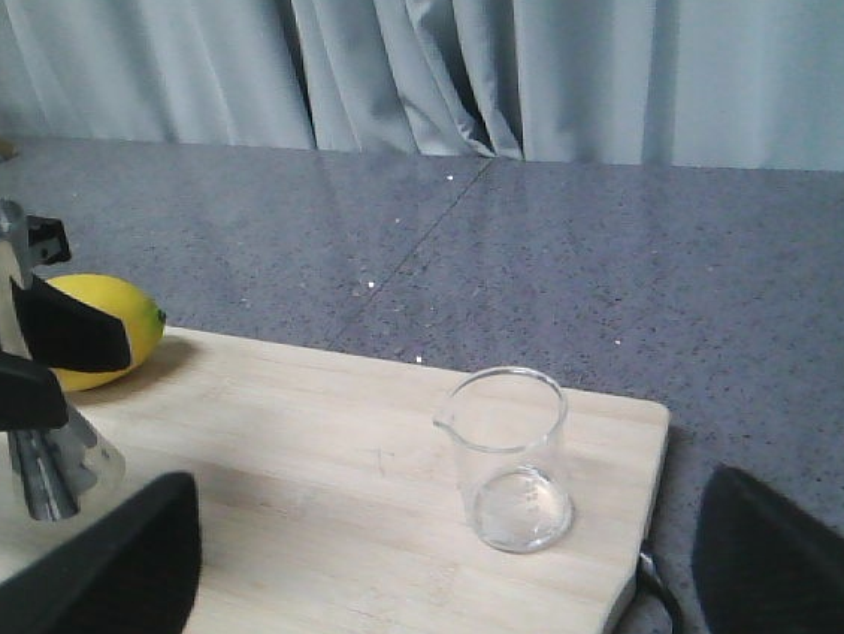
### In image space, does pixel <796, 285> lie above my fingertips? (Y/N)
Y.

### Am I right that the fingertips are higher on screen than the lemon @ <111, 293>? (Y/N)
N.

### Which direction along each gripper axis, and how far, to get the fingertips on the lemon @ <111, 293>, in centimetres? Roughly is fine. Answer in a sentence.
It's 19 centimeters to the left, 6 centimeters down and 29 centimeters forward in the gripper's frame.

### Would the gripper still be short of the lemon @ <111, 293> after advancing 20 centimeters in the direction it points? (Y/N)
Y

